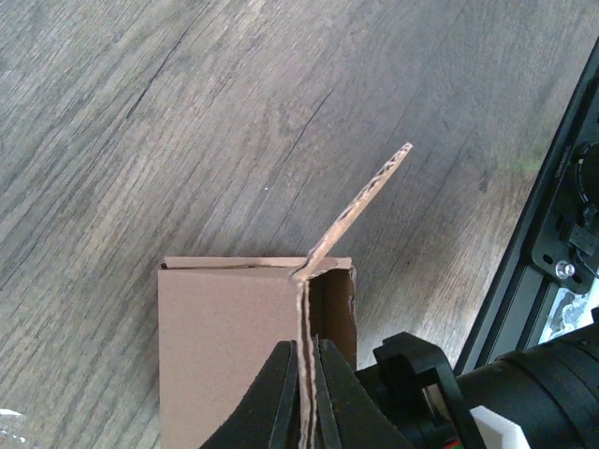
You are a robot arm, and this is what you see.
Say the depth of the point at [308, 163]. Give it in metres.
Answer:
0.268 m.
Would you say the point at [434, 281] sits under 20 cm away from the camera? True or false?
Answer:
False.
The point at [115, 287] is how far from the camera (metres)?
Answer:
0.230 m.
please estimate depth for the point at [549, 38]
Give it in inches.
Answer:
13.2 in.
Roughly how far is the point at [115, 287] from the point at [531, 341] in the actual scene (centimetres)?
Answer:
32.5 cm.
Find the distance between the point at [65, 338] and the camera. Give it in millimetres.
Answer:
221 mm.
